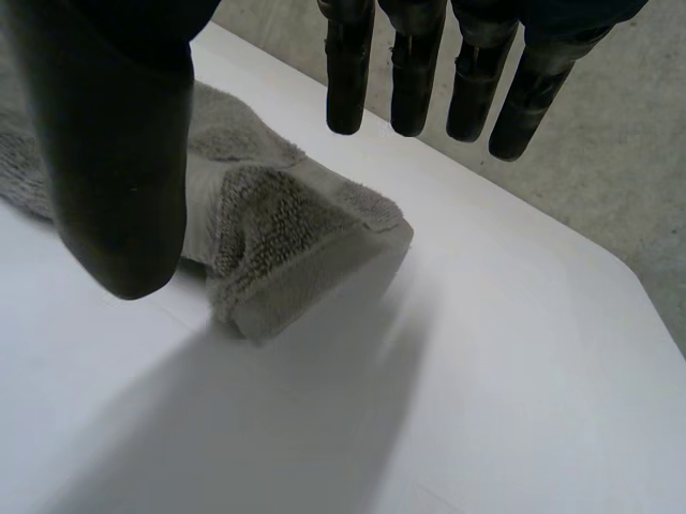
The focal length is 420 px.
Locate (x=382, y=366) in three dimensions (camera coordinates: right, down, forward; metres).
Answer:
(0.022, 0.057, 0.212)

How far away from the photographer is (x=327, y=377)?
0.193 metres

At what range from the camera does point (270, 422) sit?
0.163 metres

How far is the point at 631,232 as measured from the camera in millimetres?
591

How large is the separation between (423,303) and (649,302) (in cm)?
38.6

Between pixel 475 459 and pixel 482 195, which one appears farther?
pixel 482 195

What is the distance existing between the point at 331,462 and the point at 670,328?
67.1 cm

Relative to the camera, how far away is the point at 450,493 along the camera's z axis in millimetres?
176

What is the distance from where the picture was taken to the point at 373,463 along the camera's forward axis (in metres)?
0.171

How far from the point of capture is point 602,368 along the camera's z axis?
30.6cm

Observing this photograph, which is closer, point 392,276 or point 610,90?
point 392,276

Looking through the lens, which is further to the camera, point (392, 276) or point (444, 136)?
point (444, 136)

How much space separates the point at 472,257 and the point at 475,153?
0.322m

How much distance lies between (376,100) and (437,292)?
44.7cm

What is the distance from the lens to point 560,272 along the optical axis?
42.4 cm

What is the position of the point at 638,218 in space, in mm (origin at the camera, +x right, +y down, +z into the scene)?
(416, -48, 582)

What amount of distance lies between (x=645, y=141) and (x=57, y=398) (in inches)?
26.33

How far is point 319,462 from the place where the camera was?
0.161 m

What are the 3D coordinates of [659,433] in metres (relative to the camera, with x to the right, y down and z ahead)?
(0.212, 0.119, 0.276)

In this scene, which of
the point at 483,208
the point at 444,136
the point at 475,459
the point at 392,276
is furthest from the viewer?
the point at 444,136

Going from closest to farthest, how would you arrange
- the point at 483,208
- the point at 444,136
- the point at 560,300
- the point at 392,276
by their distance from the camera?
the point at 392,276
the point at 560,300
the point at 483,208
the point at 444,136

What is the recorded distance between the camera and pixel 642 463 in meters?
0.247

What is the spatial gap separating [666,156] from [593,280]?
9.13 inches
